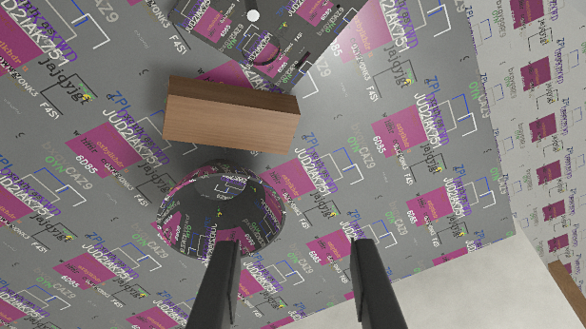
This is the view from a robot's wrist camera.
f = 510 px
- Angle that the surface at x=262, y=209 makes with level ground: 60°
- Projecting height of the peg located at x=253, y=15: 0.05 m
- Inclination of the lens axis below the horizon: 49°
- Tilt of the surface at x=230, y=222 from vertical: 31°
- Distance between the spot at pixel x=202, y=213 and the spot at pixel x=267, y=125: 0.15 m
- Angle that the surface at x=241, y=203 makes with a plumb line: 33°
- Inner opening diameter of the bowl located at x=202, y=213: 0.13 m
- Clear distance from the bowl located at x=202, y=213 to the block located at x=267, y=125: 0.02 m
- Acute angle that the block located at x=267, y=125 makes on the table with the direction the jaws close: 17°
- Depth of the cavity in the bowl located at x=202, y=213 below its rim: 0.06 m
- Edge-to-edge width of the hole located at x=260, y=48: 0.04 m
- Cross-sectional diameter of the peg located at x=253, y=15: 0.01 m
